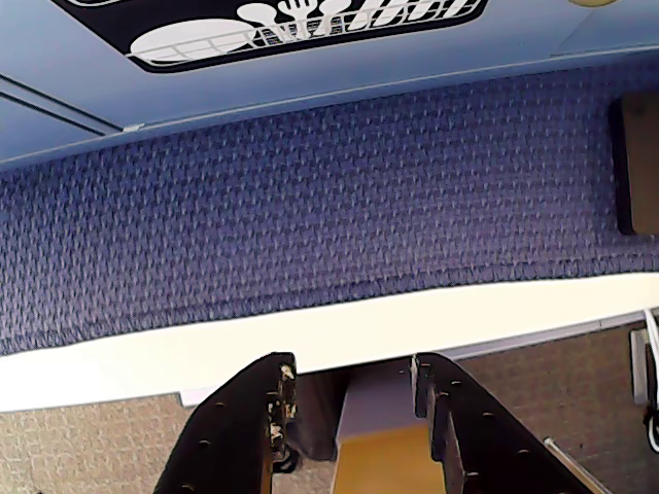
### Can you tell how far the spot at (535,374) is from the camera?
Roughly 108.2 cm

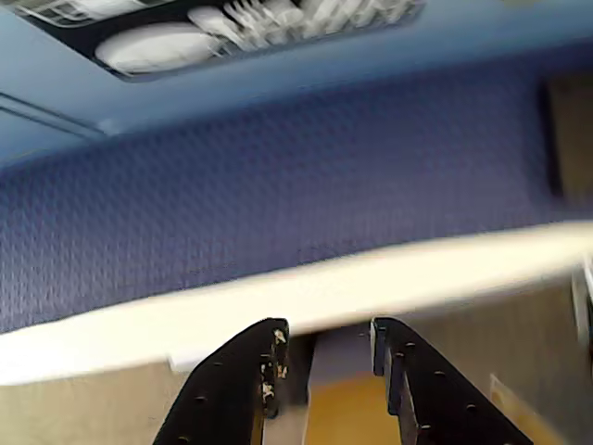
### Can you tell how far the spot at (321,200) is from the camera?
Roughly 32.5 cm

